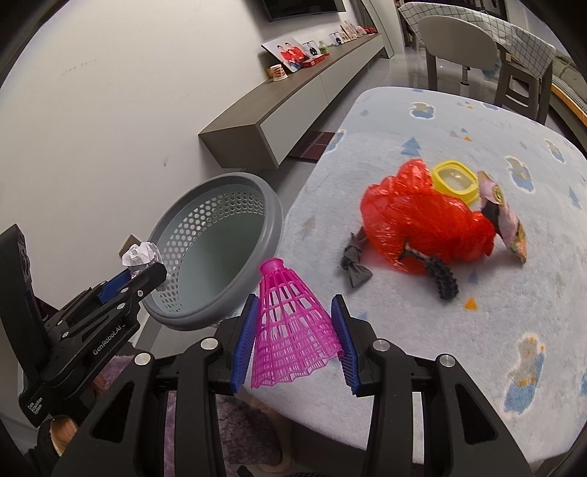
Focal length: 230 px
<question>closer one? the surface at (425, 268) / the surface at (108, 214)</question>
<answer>the surface at (425, 268)</answer>
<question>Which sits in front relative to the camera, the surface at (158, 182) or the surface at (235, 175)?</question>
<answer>the surface at (235, 175)</answer>
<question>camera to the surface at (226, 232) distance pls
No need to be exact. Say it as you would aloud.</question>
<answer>forty-six centimetres</answer>
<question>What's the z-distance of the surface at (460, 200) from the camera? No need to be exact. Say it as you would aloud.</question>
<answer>fifteen centimetres</answer>
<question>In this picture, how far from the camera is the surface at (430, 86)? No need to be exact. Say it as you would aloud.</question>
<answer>eighty-two centimetres</answer>
